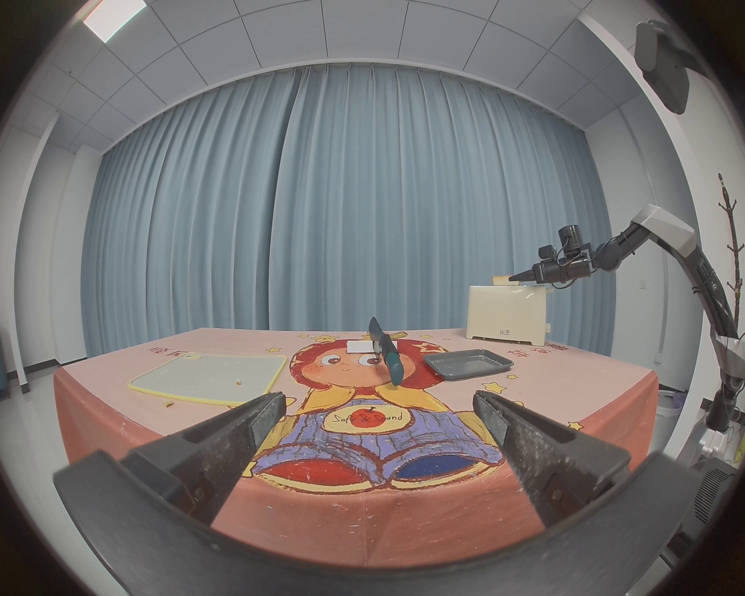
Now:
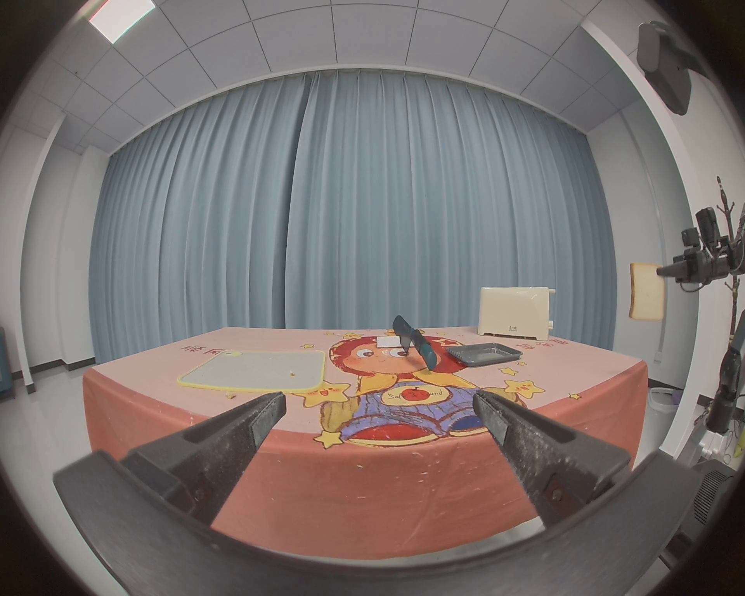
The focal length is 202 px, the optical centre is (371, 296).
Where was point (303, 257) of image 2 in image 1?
[287, 255]
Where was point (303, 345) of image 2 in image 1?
[268, 349]
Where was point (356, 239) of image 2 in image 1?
[342, 237]
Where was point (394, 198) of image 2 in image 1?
[382, 193]
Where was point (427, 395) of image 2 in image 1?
[382, 419]
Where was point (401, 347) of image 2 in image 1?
[373, 353]
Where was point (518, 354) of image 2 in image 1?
[509, 364]
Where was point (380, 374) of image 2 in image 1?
[336, 387]
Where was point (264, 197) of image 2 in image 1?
[250, 194]
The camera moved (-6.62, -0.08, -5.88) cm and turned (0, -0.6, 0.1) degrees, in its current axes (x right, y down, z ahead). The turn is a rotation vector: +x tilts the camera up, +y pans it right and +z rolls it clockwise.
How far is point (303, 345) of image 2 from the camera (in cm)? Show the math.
Same point in image 1: (268, 349)
Lens distortion: too large to triangulate
Depth ≈ 53.0 cm
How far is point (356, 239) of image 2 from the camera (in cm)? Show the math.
Same point in image 1: (342, 237)
Lens distortion: small
Corrected for the turn = (342, 237) rotated by (0, 0.6, -0.1) degrees = (344, 237)
Shift in x = 344 − 356 = -12 px
Pixels from centre = 344 − 371 = -27 px
Depth = (focal length × move right − pixels from centre × move ahead) / shift = (202 × (-6.62) − (-27) × (-5.88)) / (-12) = (-1337.24 − 158.76) / (-12) = -1496 / (-12) = 124.7 cm
